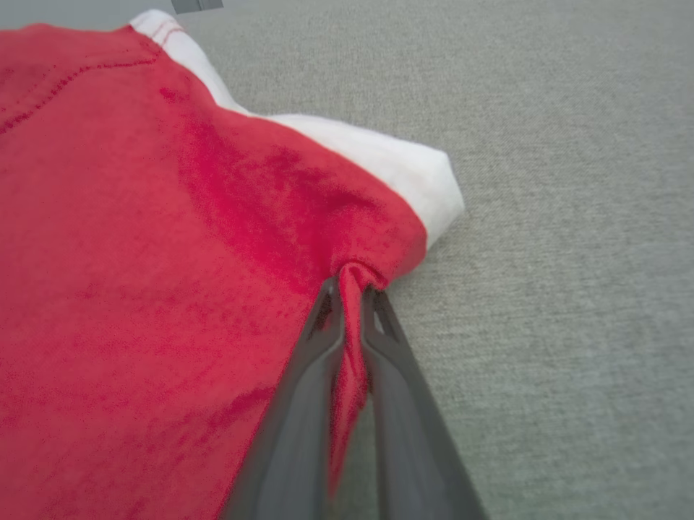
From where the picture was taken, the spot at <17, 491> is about 8.6 cm away.
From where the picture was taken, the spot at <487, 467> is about 8.5 cm away.
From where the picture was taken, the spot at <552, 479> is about 8.2 cm away.
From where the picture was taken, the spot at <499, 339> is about 10.2 cm away.
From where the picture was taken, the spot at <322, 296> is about 9.4 cm away.
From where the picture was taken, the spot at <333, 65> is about 18.5 cm away.
